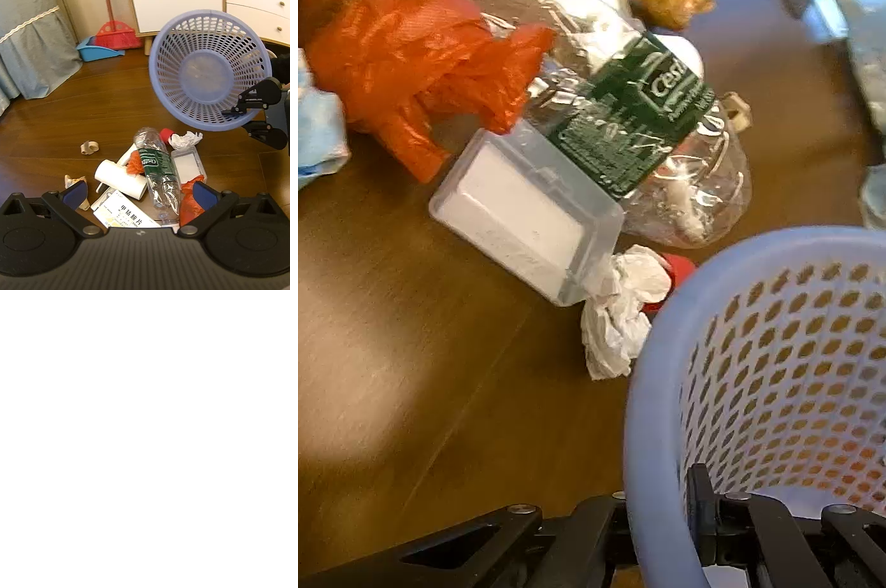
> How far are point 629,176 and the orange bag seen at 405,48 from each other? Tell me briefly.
Roughly 4.6 in in a straight line.
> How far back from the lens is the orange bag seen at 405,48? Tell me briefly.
5.6 in from the camera.
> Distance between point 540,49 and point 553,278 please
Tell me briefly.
That's roughly 3.8 in.
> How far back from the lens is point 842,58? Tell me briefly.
The camera is 30.7 in from point 842,58.
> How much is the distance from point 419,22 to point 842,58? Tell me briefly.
About 36.0 in apart.
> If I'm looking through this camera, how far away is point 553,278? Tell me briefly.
Looks like 8.2 in.
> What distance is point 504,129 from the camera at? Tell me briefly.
Point 504,129 sits about 6.0 in away.
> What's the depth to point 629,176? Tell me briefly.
Roughly 8.7 in.
